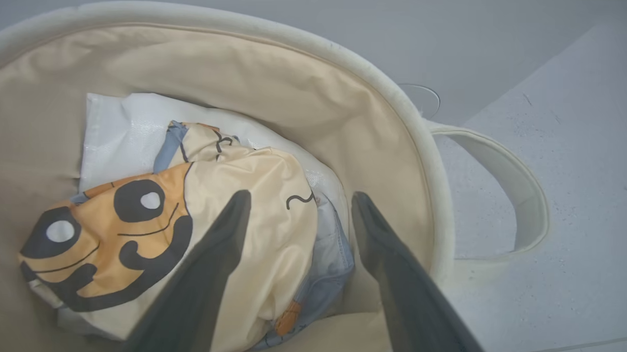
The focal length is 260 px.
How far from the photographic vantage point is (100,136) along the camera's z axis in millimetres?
218

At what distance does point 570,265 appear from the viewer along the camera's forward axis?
381 mm

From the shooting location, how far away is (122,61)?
0.192 m

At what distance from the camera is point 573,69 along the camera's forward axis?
1.799 feet

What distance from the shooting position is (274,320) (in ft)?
0.554

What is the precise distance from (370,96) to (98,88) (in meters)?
0.224

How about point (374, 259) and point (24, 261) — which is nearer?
point (374, 259)

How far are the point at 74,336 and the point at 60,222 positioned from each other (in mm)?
84

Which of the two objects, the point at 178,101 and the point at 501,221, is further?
the point at 501,221

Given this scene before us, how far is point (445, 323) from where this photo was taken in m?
0.055

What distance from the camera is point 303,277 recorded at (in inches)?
7.18

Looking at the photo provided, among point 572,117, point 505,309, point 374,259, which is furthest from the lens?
point 572,117

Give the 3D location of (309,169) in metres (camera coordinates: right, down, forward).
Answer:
(-0.005, -0.006, 0.249)

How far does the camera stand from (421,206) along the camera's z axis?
15.3 centimetres

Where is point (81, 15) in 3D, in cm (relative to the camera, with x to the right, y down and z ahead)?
(-15.6, -10.9, 15.7)

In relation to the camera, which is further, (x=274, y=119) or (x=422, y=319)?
(x=274, y=119)

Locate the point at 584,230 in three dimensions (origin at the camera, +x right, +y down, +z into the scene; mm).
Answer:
(446, 91, 407)

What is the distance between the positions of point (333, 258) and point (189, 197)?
0.125 meters

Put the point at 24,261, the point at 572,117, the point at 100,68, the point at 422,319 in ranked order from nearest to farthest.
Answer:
1. the point at 422,319
2. the point at 24,261
3. the point at 100,68
4. the point at 572,117

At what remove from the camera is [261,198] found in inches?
8.06

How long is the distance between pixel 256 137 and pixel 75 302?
180 mm

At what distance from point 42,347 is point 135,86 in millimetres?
200

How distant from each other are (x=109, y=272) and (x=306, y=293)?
138 millimetres
